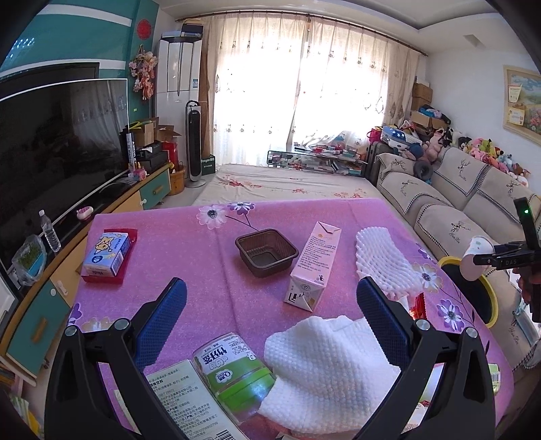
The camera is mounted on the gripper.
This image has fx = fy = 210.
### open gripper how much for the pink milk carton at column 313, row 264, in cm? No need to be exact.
4 cm.

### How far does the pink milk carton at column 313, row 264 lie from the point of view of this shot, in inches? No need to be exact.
9 in.

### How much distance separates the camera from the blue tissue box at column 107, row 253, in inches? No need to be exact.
9 in.

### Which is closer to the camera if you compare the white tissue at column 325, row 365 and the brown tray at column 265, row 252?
The white tissue.

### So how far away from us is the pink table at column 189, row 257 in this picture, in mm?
280 mm.

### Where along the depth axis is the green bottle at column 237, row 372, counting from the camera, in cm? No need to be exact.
12 cm.

